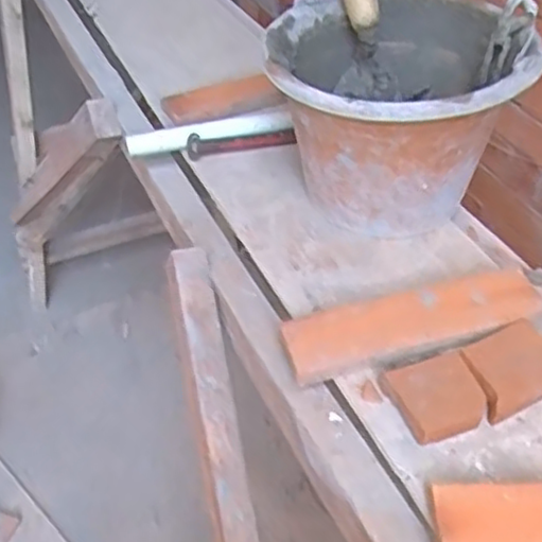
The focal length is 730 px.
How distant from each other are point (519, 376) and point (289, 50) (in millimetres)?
363

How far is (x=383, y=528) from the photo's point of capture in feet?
1.674

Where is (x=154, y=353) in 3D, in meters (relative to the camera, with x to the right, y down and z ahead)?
(-0.292, 0.207, 1.828)

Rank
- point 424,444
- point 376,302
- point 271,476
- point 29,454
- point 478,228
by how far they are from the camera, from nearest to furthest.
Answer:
point 424,444 < point 376,302 < point 478,228 < point 271,476 < point 29,454

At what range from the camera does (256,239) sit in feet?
2.368

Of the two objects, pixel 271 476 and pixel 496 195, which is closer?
pixel 496 195

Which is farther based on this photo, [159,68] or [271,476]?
[271,476]

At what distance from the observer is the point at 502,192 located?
107.5cm

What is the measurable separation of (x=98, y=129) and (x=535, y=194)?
1.991 feet

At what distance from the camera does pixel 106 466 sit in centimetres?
167.7

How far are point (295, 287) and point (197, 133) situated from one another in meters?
0.257

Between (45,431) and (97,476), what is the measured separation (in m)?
0.199

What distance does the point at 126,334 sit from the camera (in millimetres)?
1865

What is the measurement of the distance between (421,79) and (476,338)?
31.3 cm

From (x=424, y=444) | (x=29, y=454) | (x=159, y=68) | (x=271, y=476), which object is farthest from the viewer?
(x=29, y=454)

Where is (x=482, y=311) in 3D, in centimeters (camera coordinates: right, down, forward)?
(17.6, 3.4, 61.4)

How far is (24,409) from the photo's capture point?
1.784 metres

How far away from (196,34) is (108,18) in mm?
145

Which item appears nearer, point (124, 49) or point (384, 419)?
point (384, 419)

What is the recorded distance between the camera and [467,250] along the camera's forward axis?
2.290 feet

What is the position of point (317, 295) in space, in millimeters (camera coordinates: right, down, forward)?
(42, 22, 667)

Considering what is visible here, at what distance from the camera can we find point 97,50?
109.0 cm

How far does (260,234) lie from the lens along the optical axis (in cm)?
72.6
